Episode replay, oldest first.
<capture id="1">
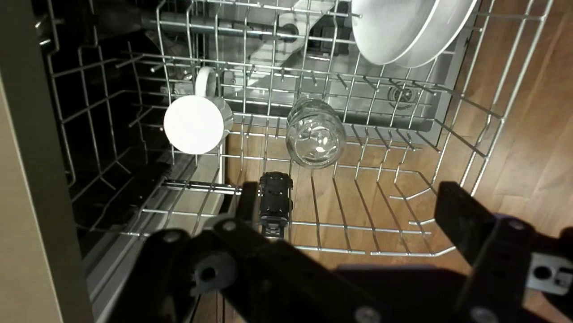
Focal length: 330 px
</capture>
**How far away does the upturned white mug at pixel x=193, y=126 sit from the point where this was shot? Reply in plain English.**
The z-distance from the camera to the upturned white mug at pixel x=193, y=126 is 17.7 inches.

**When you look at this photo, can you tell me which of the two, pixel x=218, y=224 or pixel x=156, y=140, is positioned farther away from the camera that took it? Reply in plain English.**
Of pixel x=218, y=224 and pixel x=156, y=140, the more remote from the camera is pixel x=156, y=140.

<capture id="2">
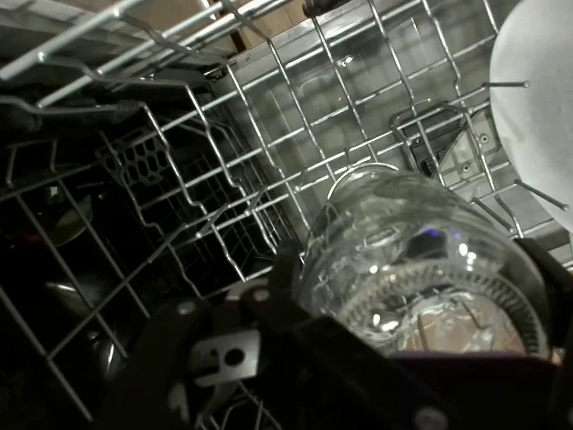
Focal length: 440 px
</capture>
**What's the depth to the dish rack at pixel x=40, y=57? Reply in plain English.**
The photo places the dish rack at pixel x=40, y=57 at a depth of 8.1 inches.

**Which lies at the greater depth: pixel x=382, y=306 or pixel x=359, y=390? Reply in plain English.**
For pixel x=382, y=306 versus pixel x=359, y=390, the deeper object is pixel x=382, y=306.

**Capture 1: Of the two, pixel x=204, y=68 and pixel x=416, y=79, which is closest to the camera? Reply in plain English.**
Between pixel x=416, y=79 and pixel x=204, y=68, the nearer to the camera turns out to be pixel x=204, y=68.

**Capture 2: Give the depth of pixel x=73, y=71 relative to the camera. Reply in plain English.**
Pixel x=73, y=71 has a depth from the camera of 9.6 inches.

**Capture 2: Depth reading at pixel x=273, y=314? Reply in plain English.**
Measured from the camera, pixel x=273, y=314 is 4.3 inches away.

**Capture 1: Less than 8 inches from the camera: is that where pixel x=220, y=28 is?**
Nope

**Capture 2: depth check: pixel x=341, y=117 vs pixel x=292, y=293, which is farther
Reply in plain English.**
In terms of distance to the camera, between pixel x=341, y=117 and pixel x=292, y=293 the larger belongs to pixel x=341, y=117.

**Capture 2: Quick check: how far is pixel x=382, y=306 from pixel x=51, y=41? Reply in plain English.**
Pixel x=51, y=41 lies at a distance from pixel x=382, y=306 of about 7.2 inches.

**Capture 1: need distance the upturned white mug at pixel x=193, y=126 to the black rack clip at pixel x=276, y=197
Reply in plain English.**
The vector from the upturned white mug at pixel x=193, y=126 to the black rack clip at pixel x=276, y=197 has a length of 6.8 inches.

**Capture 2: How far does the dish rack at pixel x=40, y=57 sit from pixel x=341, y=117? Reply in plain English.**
Taking depth into account, pixel x=341, y=117 and the dish rack at pixel x=40, y=57 are 9.4 inches apart.

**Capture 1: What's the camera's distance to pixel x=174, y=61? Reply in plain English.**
The camera is separated from pixel x=174, y=61 by 19.8 inches.

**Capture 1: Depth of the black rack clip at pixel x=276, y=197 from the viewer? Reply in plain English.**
The estimated depth of the black rack clip at pixel x=276, y=197 from the camera is 20.9 inches.

